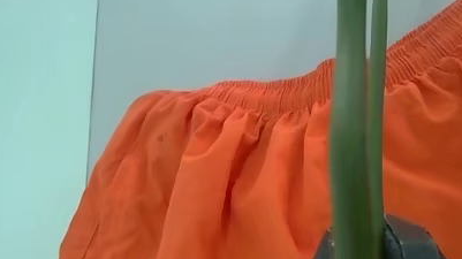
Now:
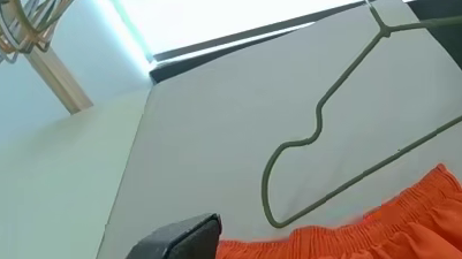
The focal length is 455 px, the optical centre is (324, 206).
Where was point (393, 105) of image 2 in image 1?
out of view
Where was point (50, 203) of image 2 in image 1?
[21, 54]
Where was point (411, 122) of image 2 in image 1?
out of view
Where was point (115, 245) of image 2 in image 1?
[111, 97]
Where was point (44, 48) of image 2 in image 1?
out of view
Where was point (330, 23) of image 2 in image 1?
out of view
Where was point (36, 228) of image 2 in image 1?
[13, 85]
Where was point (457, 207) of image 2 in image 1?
out of view
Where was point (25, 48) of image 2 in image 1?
out of view
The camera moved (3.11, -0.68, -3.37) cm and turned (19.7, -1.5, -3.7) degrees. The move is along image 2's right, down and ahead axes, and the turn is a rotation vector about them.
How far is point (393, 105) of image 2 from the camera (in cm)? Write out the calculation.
Same point in image 1: out of view, so can't triangulate
Depth ≈ 45.3 cm
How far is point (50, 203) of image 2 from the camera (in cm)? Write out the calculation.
Same point in image 1: (21, 54)
Lens distortion: too large to triangulate
Depth ≈ 53.0 cm
